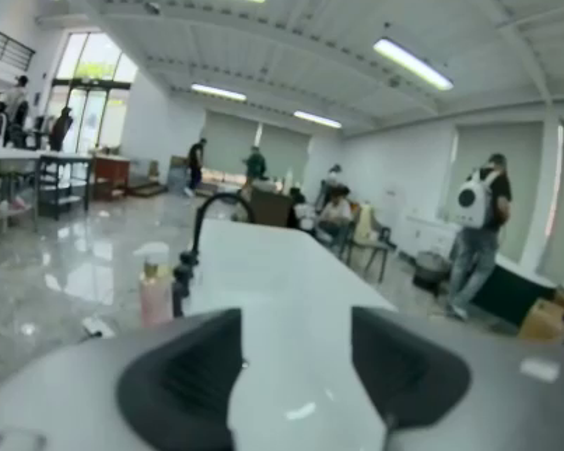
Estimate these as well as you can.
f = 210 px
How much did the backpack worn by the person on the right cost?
I can't tell the backpack's price from the photo.
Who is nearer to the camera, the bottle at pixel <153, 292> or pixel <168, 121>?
The bottle at pixel <153, 292>
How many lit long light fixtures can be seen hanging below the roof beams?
There are three clearly visible long lights.
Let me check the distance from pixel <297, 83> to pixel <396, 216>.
3.42m
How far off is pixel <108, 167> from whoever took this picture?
2.96m
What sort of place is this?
A large indoor workspace or hall
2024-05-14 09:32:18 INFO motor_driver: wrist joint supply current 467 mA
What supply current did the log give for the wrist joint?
467 mA
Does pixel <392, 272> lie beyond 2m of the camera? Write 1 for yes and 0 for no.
1
